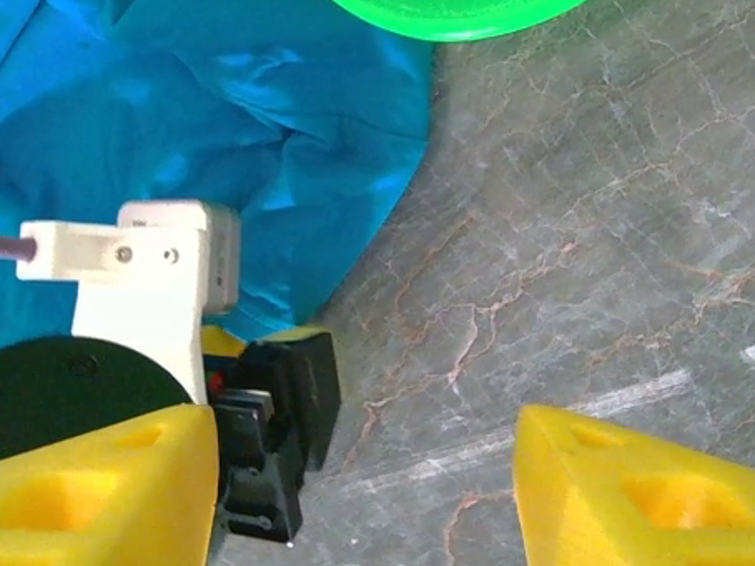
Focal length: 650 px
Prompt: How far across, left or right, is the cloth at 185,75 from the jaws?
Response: Just about 8.9 centimeters to the left.

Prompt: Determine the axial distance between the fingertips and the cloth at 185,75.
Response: About 24.5 centimeters.

